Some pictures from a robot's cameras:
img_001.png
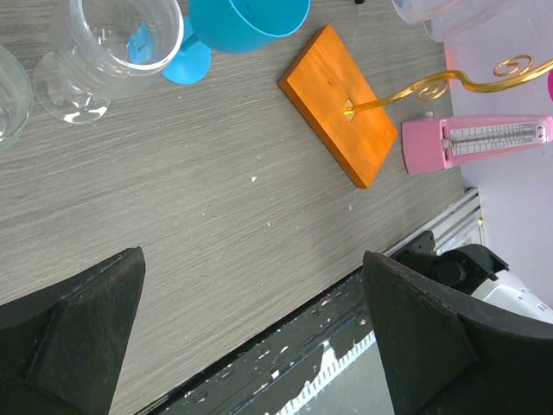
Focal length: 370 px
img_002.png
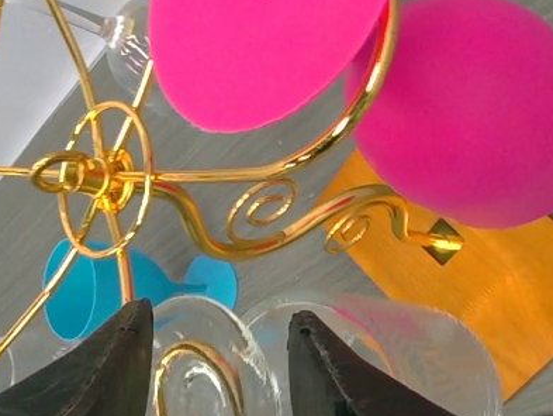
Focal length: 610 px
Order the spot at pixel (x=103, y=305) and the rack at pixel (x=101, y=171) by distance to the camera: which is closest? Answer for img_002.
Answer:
The rack at pixel (x=101, y=171).
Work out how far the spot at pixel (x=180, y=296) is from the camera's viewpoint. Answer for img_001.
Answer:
409 millimetres.
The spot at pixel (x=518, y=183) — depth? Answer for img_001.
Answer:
766 millimetres.
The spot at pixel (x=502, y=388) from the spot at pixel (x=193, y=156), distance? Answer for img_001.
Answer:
384 millimetres.
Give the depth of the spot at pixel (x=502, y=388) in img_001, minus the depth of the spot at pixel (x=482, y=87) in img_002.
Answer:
-132 millimetres.
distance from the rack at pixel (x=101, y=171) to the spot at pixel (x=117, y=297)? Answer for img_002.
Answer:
286 millimetres.
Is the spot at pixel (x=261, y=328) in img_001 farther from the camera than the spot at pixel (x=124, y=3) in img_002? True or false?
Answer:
False.
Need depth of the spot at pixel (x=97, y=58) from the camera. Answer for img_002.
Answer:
783 millimetres.
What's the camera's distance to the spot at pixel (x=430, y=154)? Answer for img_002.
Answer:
204 millimetres.
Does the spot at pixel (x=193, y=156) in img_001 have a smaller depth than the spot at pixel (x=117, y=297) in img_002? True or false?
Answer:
True.
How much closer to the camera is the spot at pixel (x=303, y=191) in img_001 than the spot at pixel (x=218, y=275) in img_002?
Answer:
84 millimetres.
